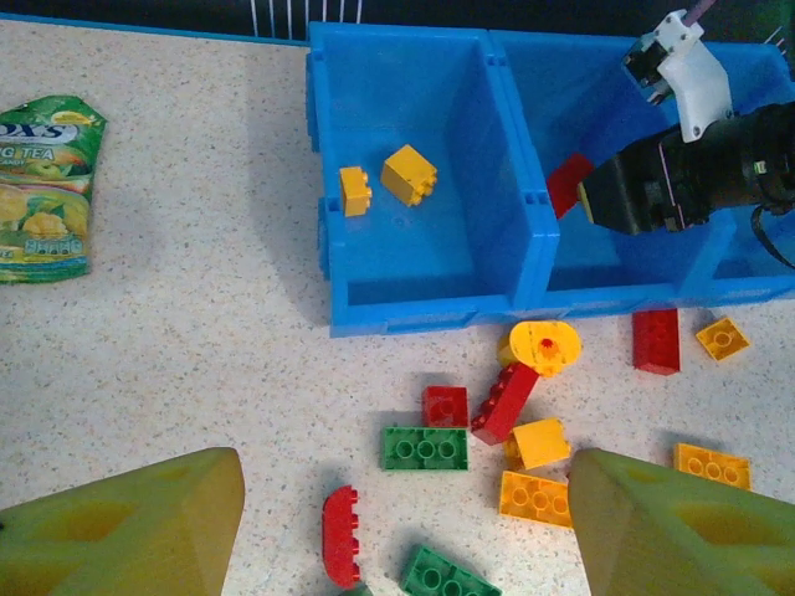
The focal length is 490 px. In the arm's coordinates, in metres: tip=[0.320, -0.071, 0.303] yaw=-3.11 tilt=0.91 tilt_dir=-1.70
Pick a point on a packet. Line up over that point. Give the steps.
Packet: pixel (42, 186)
Spot straight below the gripper: (330, 501)
Offset right in the picture: about -0.244 m
Offset up in the picture: about 0.228 m
Picture right, in the arm's axes = (cos(yaw), sin(yaw)) = (cos(-3.11), sin(-3.11)) = (-1.000, -0.032)
Picture up, in the arm's axes = (-sin(yaw), cos(yaw)) = (0.032, -1.000)
Move = offset right * picture right + offset up * picture up = -0.244 * (-1.000, -0.032) + 0.228 * (0.032, -1.000) = (0.251, -0.220) m
Target = tip + move = (0.320, -0.071) + (0.251, -0.220) = (0.571, -0.291) m
Length of the move = sqrt(0.251^2 + (-0.220)^2) = 0.334 m
Already lined up (within 0.02 m)? 0.334 >= 0.02, so no
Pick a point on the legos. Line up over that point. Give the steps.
Legos: pixel (427, 447)
Spot straight below the gripper: (330, 501)
Offset right in the picture: about 0.072 m
Offset up in the picture: about 0.040 m
Picture right, in the arm's axes = (cos(yaw), sin(yaw)) = (cos(-3.11), sin(-3.11)) = (-1.000, -0.032)
Picture up, in the arm's axes = (-sin(yaw), cos(yaw)) = (0.032, -1.000)
Move = offset right * picture right + offset up * picture up = 0.072 * (-1.000, -0.032) + 0.040 * (0.032, -1.000) = (-0.071, -0.042) m
Target = tip + move = (0.320, -0.071) + (-0.071, -0.042) = (0.249, -0.113) m
Length of the move = sqrt((-0.071)^2 + (-0.042)^2) = 0.082 m
Already lined up (within 0.02 m)? 0.082 >= 0.02, so no
